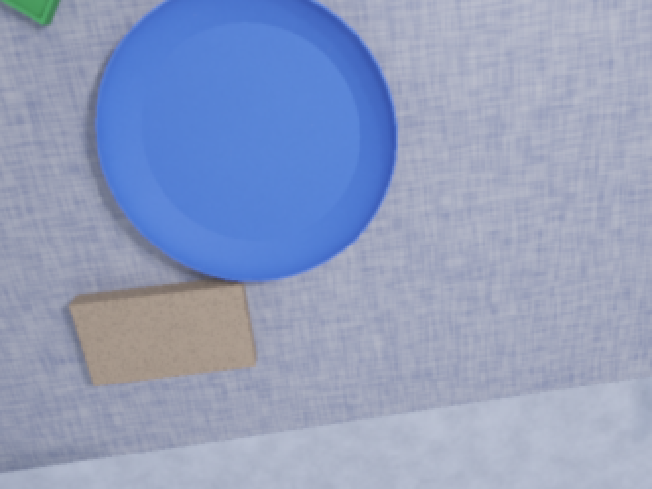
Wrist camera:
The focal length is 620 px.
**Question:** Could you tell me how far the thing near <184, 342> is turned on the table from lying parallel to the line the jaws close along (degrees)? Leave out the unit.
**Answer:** 5

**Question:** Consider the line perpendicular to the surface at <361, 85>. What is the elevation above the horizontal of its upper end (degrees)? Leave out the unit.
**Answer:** 56

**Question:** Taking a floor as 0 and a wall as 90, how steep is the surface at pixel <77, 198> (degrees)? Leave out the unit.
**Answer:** 0

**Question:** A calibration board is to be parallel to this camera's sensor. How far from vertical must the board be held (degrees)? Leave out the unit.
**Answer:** 70

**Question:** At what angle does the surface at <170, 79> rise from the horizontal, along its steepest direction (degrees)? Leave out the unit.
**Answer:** 0

